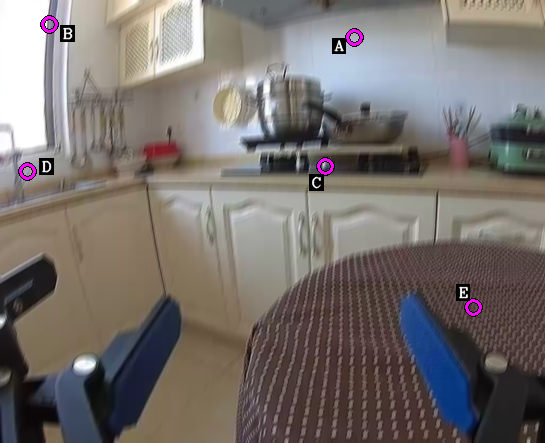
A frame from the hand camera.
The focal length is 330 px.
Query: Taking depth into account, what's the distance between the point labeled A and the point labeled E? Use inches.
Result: Close to 54.1 inches.
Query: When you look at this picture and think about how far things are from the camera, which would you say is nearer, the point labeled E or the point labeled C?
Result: The point labeled E is the nearer one.
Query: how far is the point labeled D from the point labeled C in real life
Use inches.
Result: Close to 59.8 inches.
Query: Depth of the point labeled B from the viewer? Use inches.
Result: I'd estimate 53.8 inches.
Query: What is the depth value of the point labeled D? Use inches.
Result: Around 53.6 inches.
